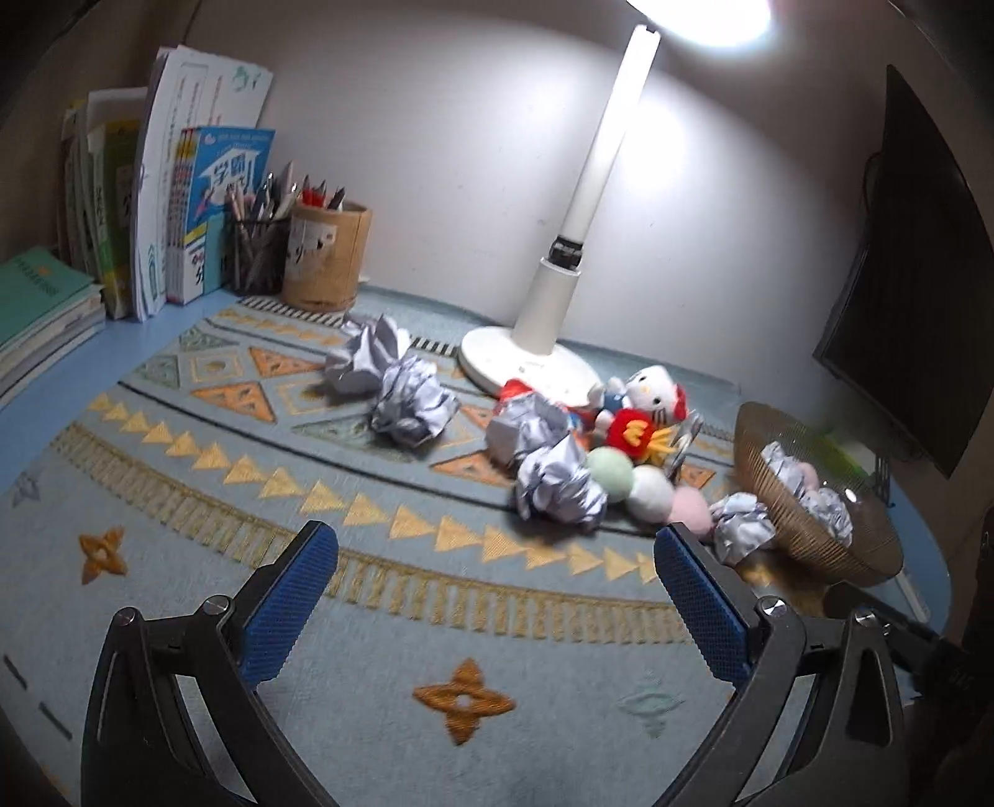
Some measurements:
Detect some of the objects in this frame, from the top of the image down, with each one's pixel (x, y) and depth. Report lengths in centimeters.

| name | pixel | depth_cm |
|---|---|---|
| blue book | [254, 160] | 33.0 |
| wooden pen holder | [325, 249] | 35.2 |
| black mesh pen holder | [255, 265] | 37.4 |
| white desk lamp | [530, 352] | 42.0 |
| crumpled paper ball | [359, 366] | 26.2 |
| Hello Kitty plush toy | [651, 391] | 29.9 |
| crumpled paper ball | [412, 407] | 25.1 |
| crumpled paper ball | [524, 424] | 26.6 |
| green ball | [609, 467] | 26.1 |
| crumpled paper ball | [788, 470] | 27.3 |
| crumpled paper ball | [554, 481] | 21.8 |
| pink ball | [812, 481] | 27.7 |
| white ball | [650, 499] | 25.5 |
| pink ball | [689, 507] | 25.5 |
| crumpled paper ball | [743, 525] | 23.4 |

